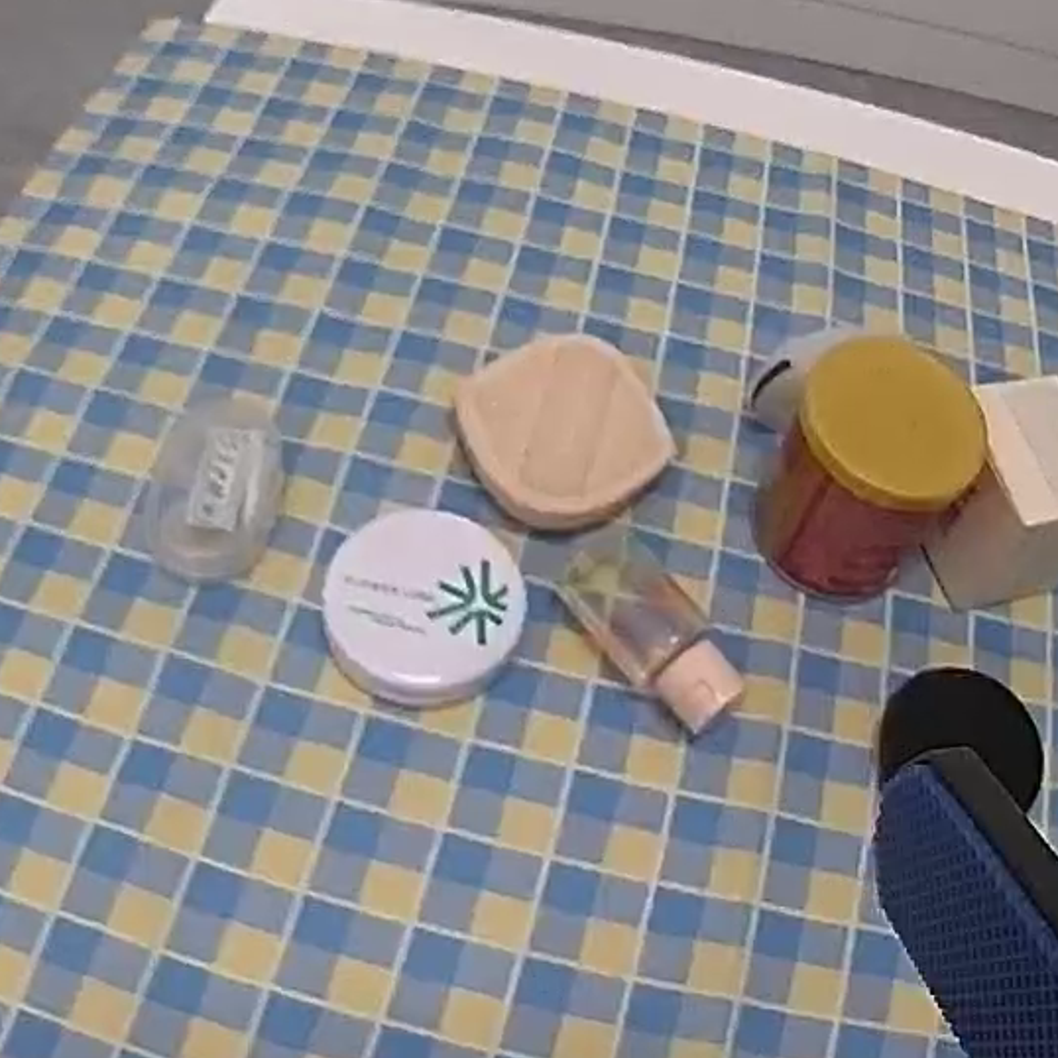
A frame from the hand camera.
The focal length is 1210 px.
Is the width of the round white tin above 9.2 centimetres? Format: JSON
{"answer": false}
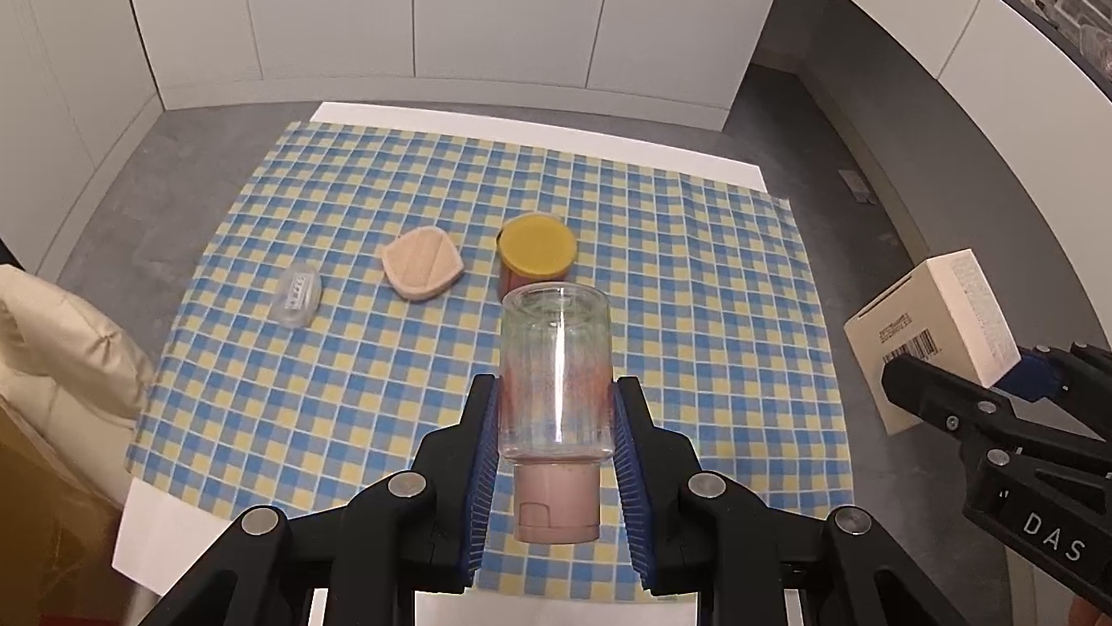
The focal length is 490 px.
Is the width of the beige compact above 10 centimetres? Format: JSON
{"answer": false}
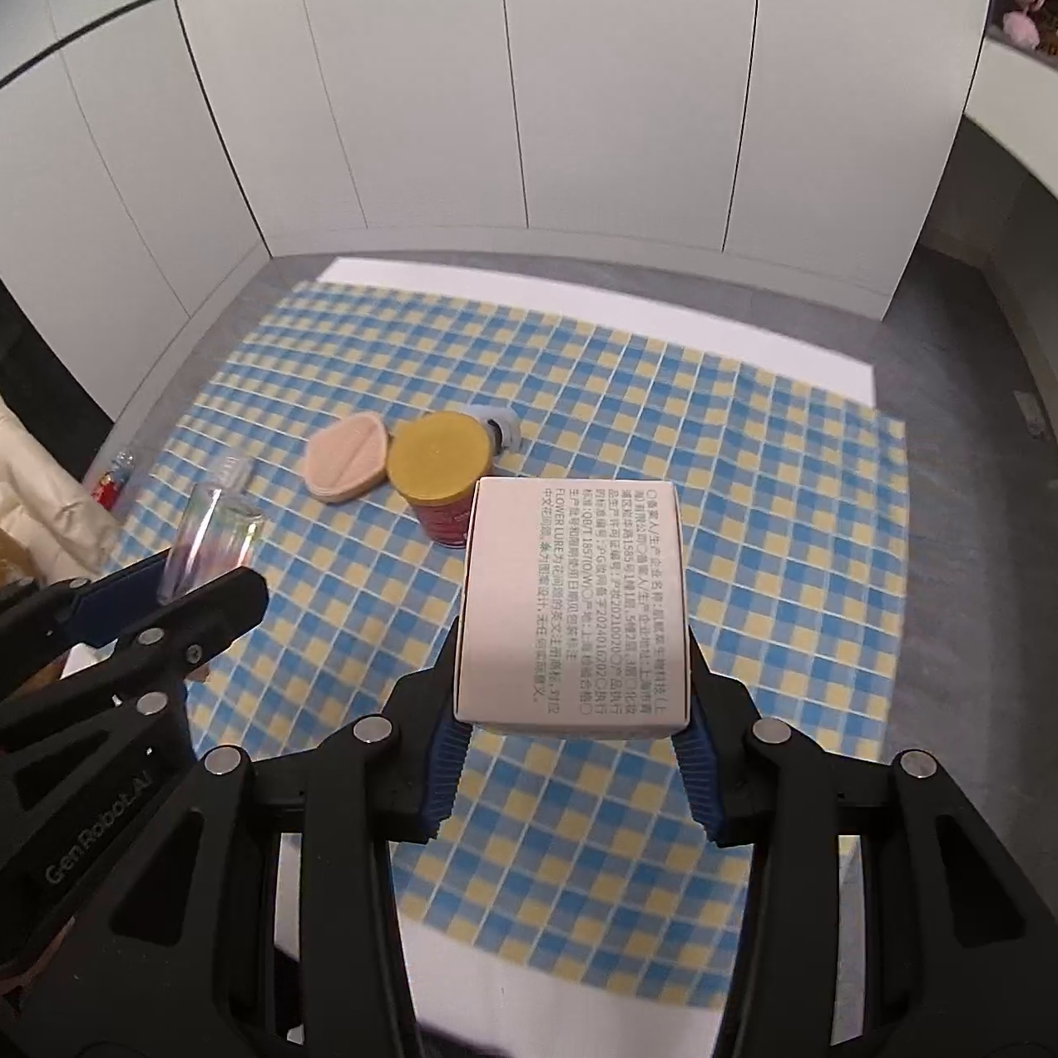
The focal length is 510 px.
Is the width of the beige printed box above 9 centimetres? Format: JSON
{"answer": false}
